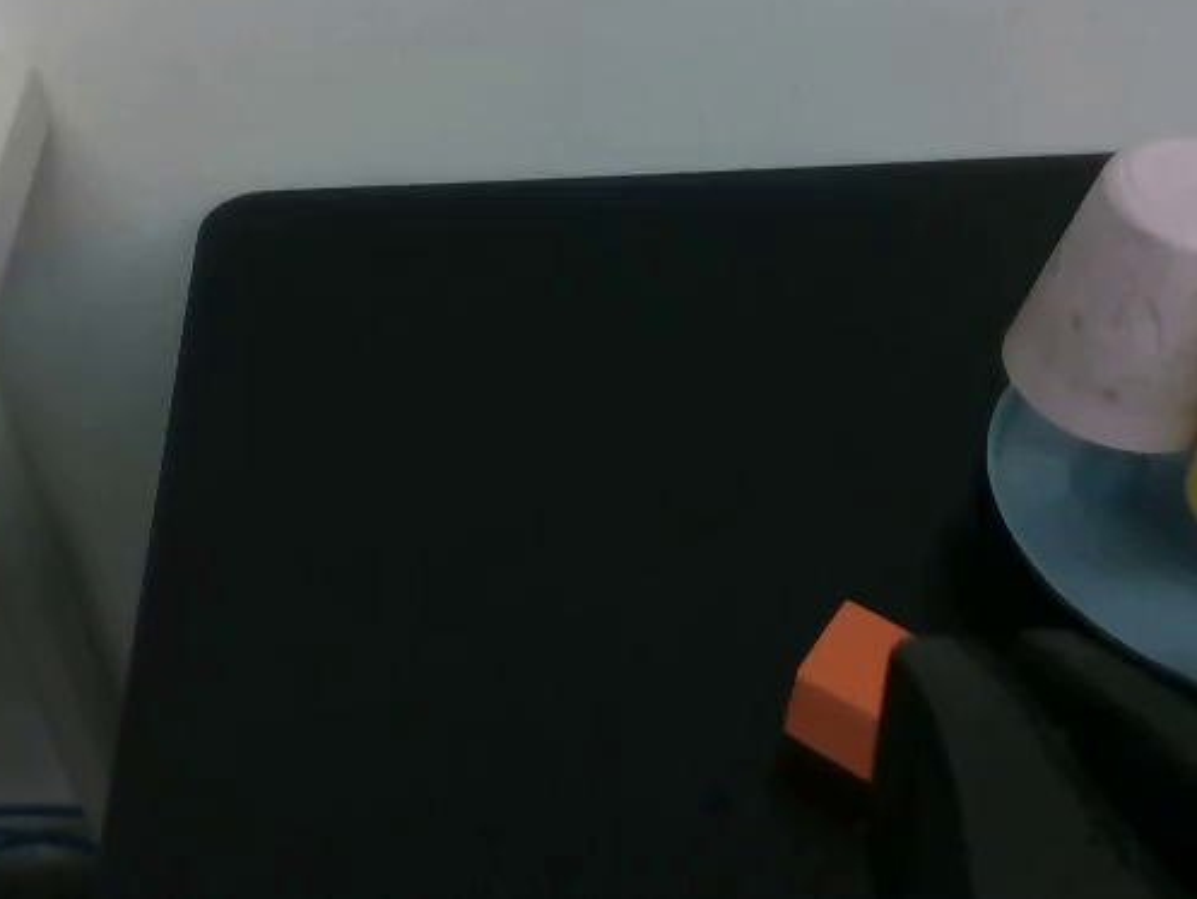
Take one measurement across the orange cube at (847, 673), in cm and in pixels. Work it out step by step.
True size ≈ 5.4 cm
Edge pixels: (826, 755), (864, 608)
Size in pixels = √((864 − 826)² + (755 − 608)²) = 152 px
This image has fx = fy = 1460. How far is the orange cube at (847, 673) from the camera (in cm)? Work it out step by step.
Depth = focal length × true size / size in pixels = 1460 × 5.4 / 152 = 51.9 cm
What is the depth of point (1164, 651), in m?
0.543
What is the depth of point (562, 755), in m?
0.531
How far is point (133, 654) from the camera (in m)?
0.571
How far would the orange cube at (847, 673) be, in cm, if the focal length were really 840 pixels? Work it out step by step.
Depth = focal length × true size / size in pixels = 840 × 5.4 / 152 = 29.8 cm
